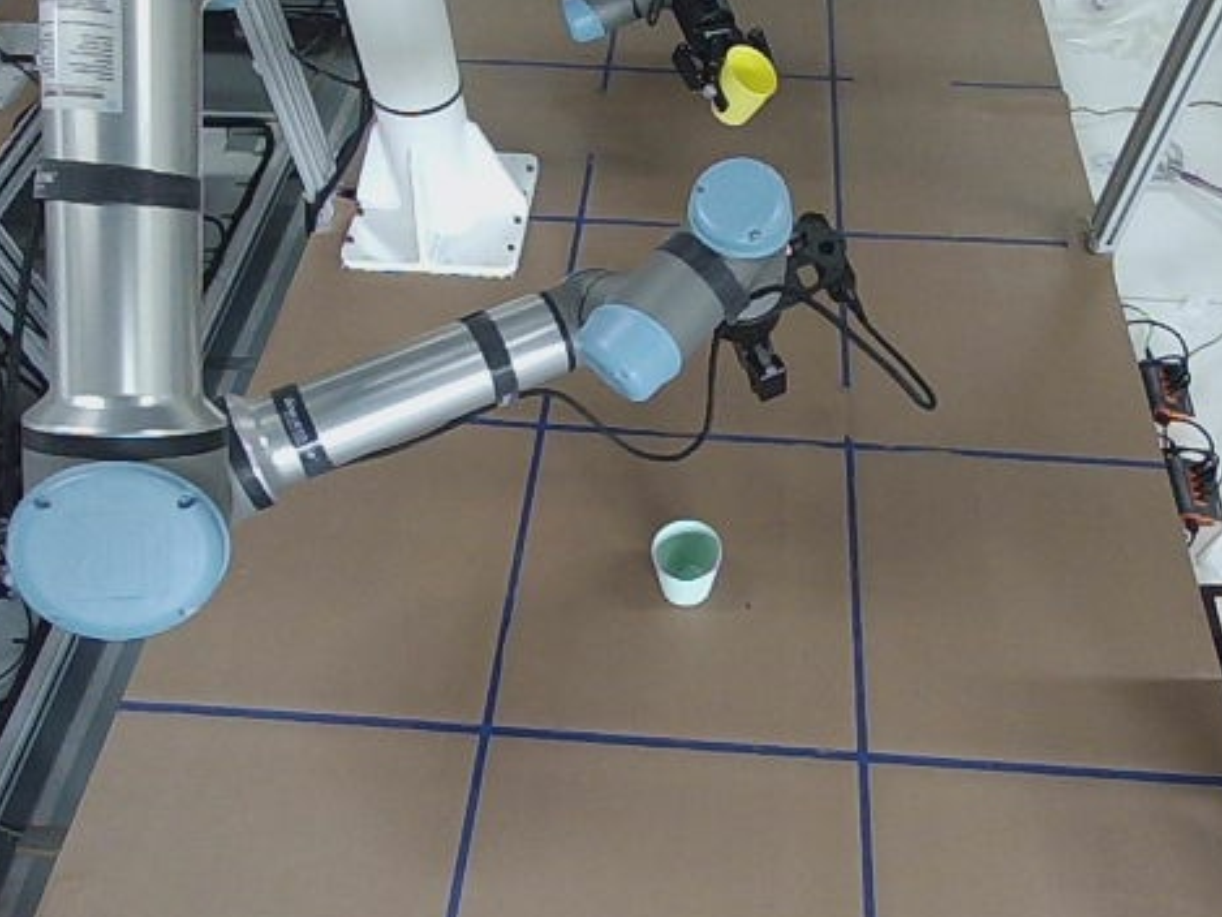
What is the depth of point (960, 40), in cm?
177.7
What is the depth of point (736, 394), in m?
1.280
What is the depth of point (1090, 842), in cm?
95.7
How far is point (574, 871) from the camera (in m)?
0.940
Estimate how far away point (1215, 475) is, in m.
1.282
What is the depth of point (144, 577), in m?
0.582
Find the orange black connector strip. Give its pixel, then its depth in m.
(1197, 478), 1.284 m
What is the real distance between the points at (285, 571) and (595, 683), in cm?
39.5
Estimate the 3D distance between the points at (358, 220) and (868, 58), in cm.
94.3
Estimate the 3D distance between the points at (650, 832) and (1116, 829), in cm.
46.6
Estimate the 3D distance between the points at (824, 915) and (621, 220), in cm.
100.6
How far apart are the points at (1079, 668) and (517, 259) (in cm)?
93.2
